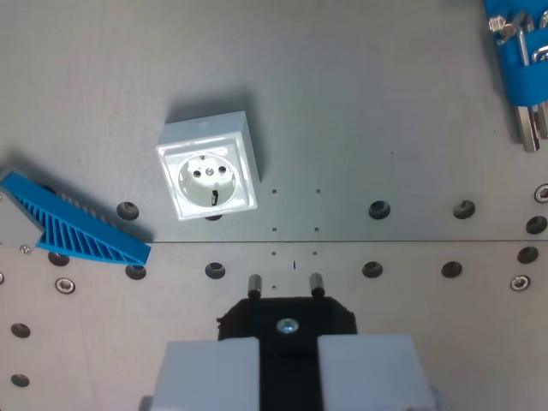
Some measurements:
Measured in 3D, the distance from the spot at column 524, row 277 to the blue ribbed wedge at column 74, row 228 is 39.3 cm.
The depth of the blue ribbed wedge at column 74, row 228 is 40.7 cm.
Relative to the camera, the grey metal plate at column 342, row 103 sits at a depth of 39.2 cm.
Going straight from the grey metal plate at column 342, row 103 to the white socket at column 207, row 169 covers 11.4 cm.
